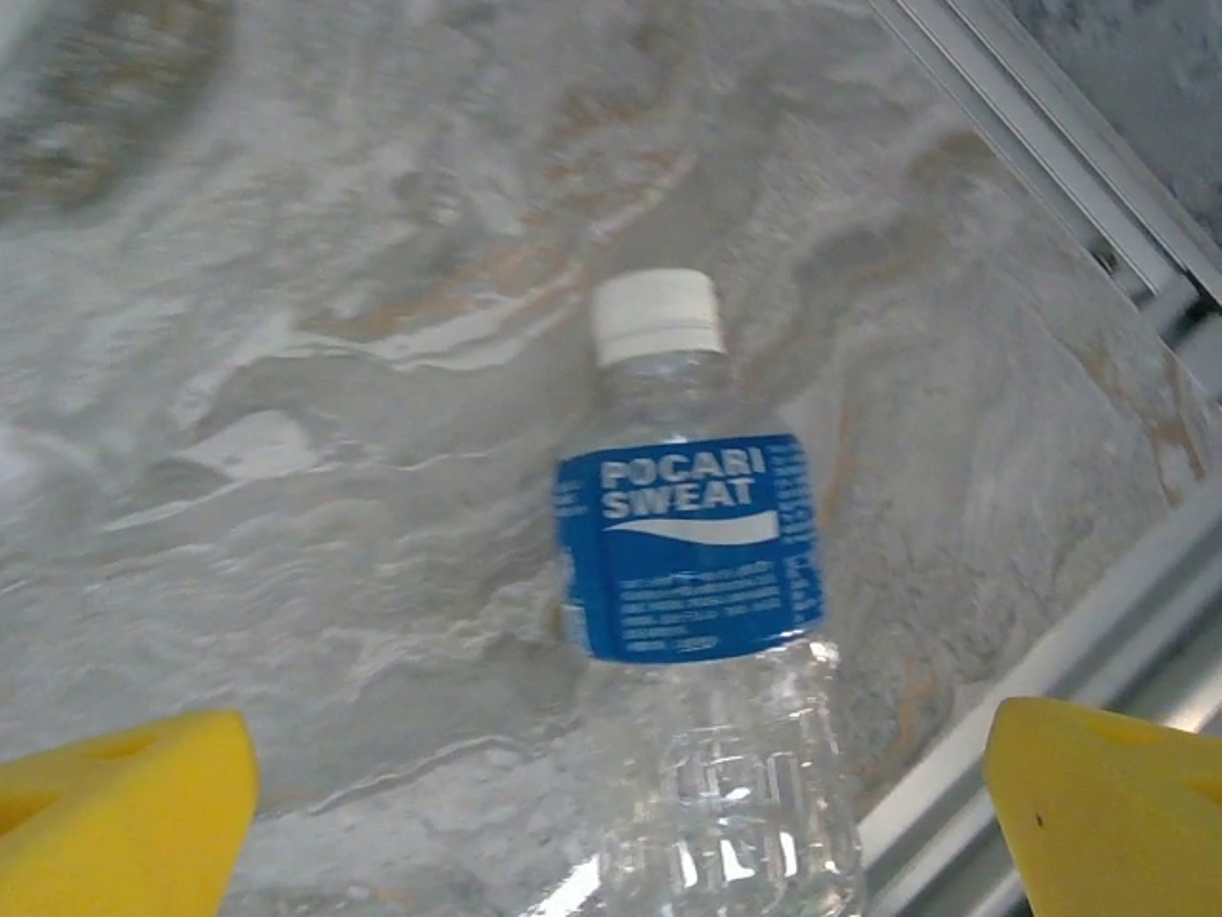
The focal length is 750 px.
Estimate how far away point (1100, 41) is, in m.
0.264
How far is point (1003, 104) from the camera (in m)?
0.244
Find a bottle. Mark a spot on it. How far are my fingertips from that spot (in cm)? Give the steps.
Where the fingertips would meet: pixel (622, 741), depth ~ 9.3 cm
Bottle: pixel (684, 511), depth ~ 15.6 cm
Forward = object depth - fingertip depth = 15.6 - 9.3 = 6.3 cm
Right of the fingertips ~ 1.4 cm
Down from the fingertips ~ -2.5 cm
Total distance = sqrt(forward**2 + right**2 + down**2) = sqrt(6.3**2 + 1.4**2 + (-2.5)**2) = 6.9 cm
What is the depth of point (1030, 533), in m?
0.227
